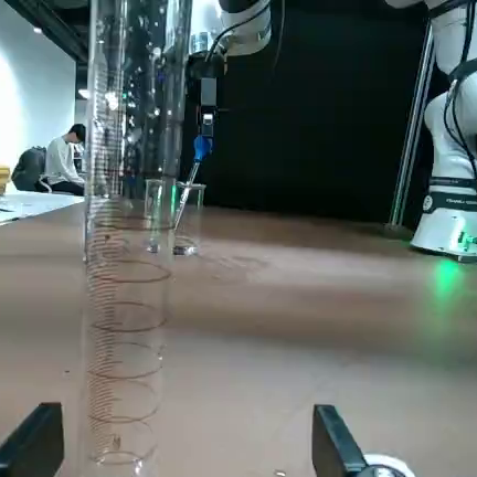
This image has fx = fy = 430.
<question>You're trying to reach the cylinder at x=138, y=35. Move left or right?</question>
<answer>left</answer>
